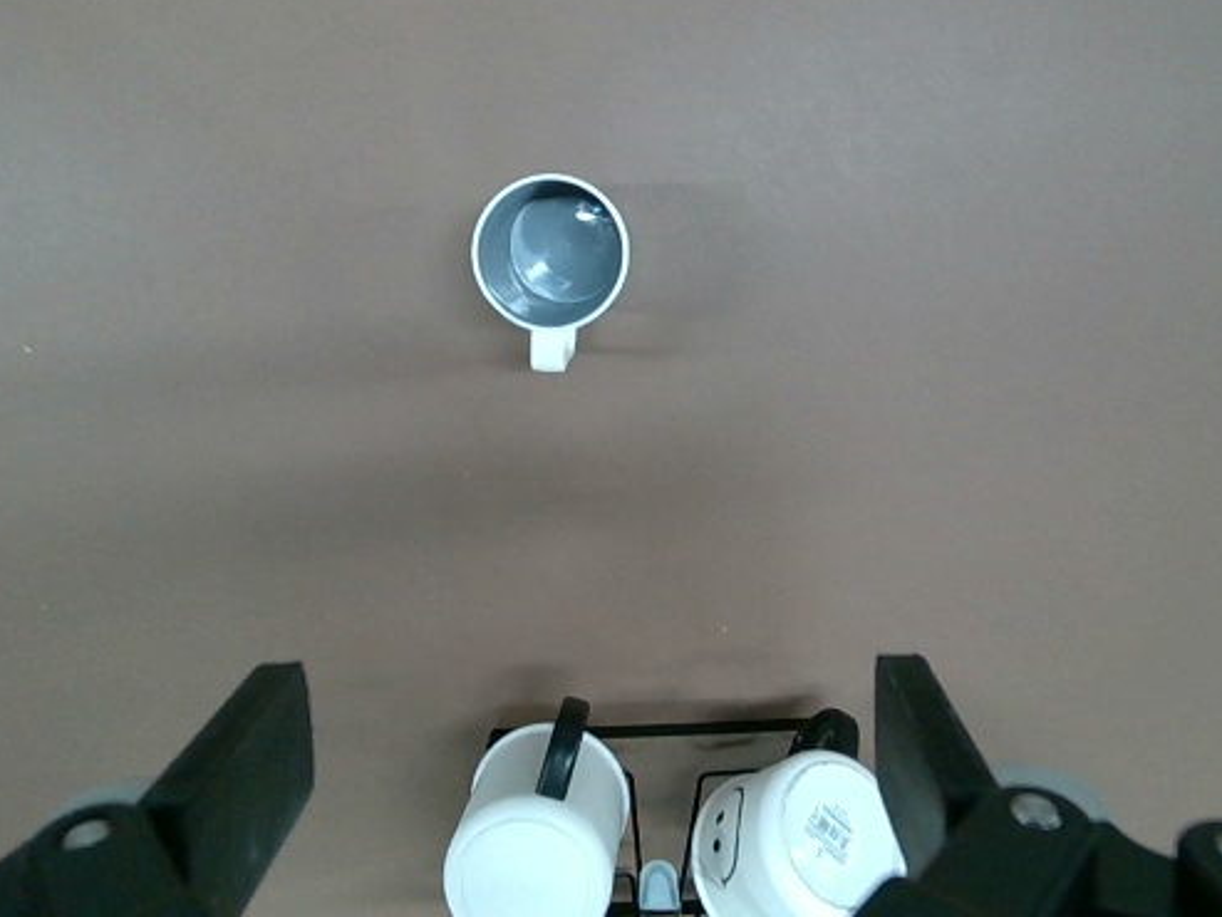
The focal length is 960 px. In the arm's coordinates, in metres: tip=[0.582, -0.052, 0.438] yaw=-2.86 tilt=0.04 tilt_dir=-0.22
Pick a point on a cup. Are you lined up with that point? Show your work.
Cup: pixel (549, 249)
Where the gripper would land: (660, 352)
Error right in the image ≈ -0.068 m
Error up in the image ≈ 0.067 m
Image right, in the arm's axes = (cos(yaw), sin(yaw)) = (cos(-2.86), sin(-2.86)) = (-0.961, -0.278)
Image up, in the arm's axes = (-sin(yaw), cos(yaw)) = (0.278, -0.961)
Move = error right × image right + error up × image up = -0.068 × (-0.961, -0.278) + 0.067 × (0.278, -0.961) = (0.084, -0.045) m
New position = tip + move = (0.582, -0.052) + (0.084, -0.045) = (0.666, -0.097) m
Distance to move = √(0.084² + (-0.045)²) = 0.095 m
Lined up (within 0.02 m)? 0.095 ≥ 0.02, so no
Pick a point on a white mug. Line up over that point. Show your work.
White mug: pixel (791, 836)
Where the gripper would land: (660, 352)
Error right in the image ≈ 0.066 m
Error up in the image ≈ -0.221 m
Image right, in the arm's axes = (cos(yaw), sin(yaw)) = (cos(-2.86), sin(-2.86)) = (-0.961, -0.278)
Image up, in the arm's axes = (-sin(yaw), cos(yaw)) = (0.278, -0.961)
Move = error right × image right + error up × image up = 0.066 × (-0.961, -0.278) + (-0.221) × (0.278, -0.961) = (-0.125, 0.194) m
New position = tip + move = (0.582, -0.052) + (-0.125, 0.194) = (0.457, 0.142) m
Distance to move = √((-0.125)² + 0.194²) = 0.231 m
Lined up before moving (within 0.02 m)? 0.231 ≥ 0.02, so no
